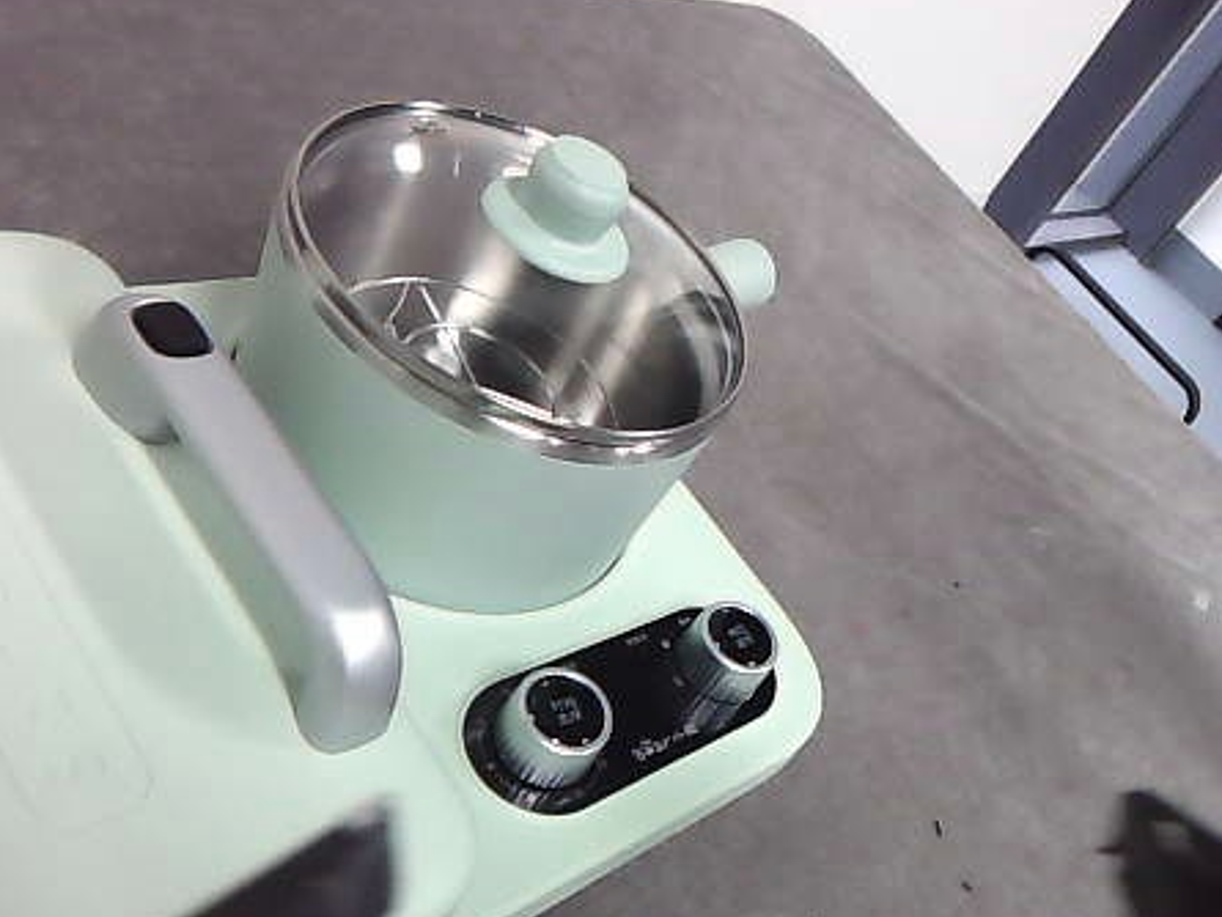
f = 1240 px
Is the mint-green knob near (558, 212) more than 3 cm in width? Yes
What is the real-world size of the lid near (484, 253) at its longest in cm? Number only. 15.4
What's the as-the-crow-flies distance from the mint-green knob near (558, 212) to the lid near (484, 253) in cm? Number only. 4.5
